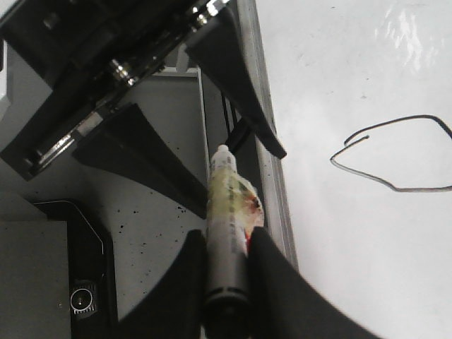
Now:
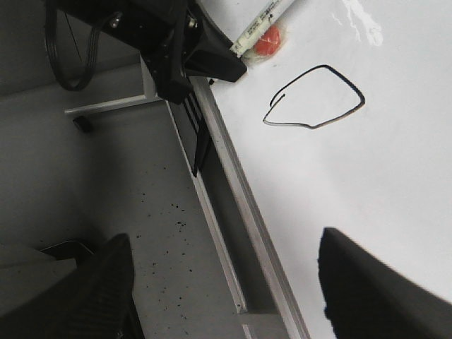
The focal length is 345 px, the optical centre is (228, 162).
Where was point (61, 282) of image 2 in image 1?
on the gripper
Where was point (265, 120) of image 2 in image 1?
[333, 159]
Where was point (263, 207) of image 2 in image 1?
[304, 262]
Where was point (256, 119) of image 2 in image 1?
[320, 155]
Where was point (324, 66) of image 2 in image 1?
[433, 118]
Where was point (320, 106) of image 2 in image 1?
[415, 167]
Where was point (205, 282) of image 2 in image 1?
hidden
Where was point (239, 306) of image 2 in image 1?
hidden
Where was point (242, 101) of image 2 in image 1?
[308, 127]
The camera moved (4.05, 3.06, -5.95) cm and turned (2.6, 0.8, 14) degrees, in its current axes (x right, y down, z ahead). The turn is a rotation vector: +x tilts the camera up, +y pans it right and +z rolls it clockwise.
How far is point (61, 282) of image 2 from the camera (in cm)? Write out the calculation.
Match in image 1: it moves with the camera, so can't triangulate
Depth by eye ≈ 8.2 cm
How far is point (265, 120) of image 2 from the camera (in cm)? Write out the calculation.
Match in image 1: (333, 159)
Lens distortion: small
Corrected for the turn = (333, 159) rotated by (-2.6, -0.8, -14) degrees = (326, 150)
Shift in x = 326 - 265 = 61 px
Pixels from centre = 326 - 228 = 98 px
Depth = (focal length * move right - pixels from centre * move ahead) / shift = (345 * 4.05 - 98 * (-5.95)) / 61 = (1397.25 - (-583.1)) / 61 = 1980.35 / 61 = 32.5 cm
